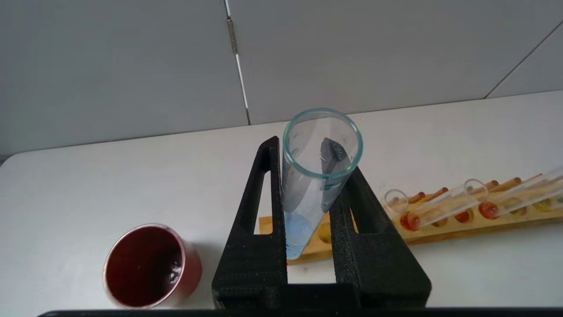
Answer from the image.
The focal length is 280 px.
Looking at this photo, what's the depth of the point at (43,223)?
0.403 metres
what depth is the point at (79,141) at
0.452 metres
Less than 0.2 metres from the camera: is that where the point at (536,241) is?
No
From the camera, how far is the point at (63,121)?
0.403 metres
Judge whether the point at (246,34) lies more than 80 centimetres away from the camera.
No
